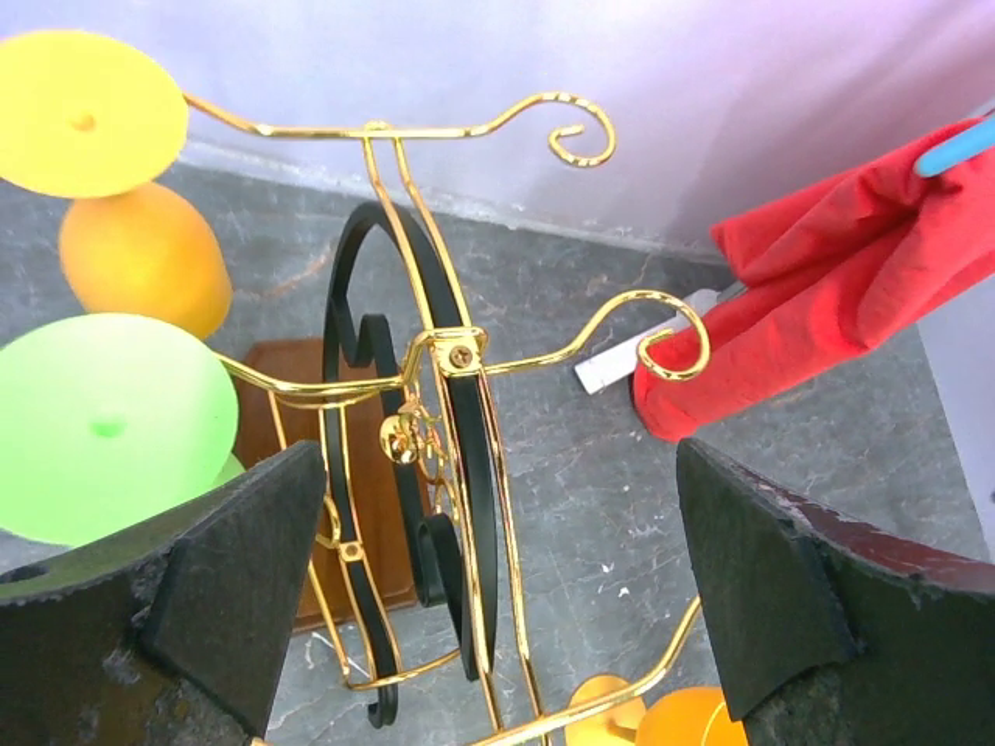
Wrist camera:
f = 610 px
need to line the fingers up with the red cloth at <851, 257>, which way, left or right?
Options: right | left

right

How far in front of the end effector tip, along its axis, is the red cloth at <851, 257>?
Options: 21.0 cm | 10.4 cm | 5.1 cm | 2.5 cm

21.0 cm

